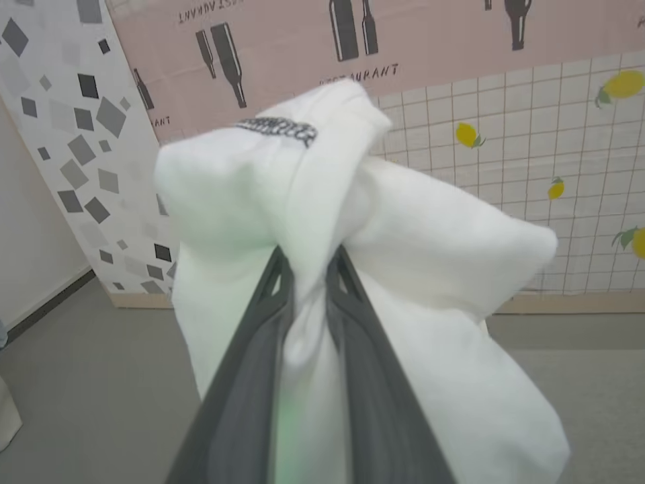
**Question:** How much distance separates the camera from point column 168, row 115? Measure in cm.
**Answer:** Approximately 81.8 centimeters.

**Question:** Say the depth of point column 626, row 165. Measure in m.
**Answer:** It's roughly 0.684 meters from the lens.

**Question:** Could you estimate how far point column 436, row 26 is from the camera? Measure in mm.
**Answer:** The camera is 626 millimeters from point column 436, row 26.

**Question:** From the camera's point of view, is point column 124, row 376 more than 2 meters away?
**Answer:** No

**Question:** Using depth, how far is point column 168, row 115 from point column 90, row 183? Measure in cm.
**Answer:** It's about 40.9 centimeters.

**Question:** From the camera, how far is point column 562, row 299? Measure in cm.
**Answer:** Estimated at 86.9 centimeters.

